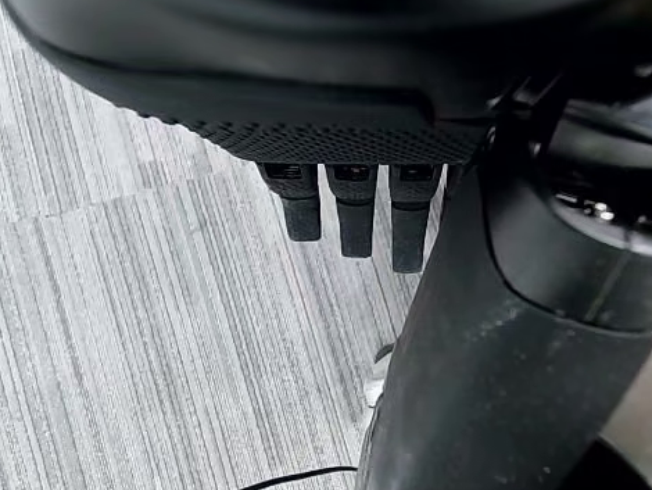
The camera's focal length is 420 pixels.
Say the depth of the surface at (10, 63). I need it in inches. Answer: The depth is 28.7 in.
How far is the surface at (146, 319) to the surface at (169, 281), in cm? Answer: ~6.3 cm
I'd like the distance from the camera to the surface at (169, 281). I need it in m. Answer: About 0.659 m from the camera.
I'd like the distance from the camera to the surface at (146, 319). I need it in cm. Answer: 65.4 cm, roughly.
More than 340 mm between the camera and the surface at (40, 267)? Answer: yes
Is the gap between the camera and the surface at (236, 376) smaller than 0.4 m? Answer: no
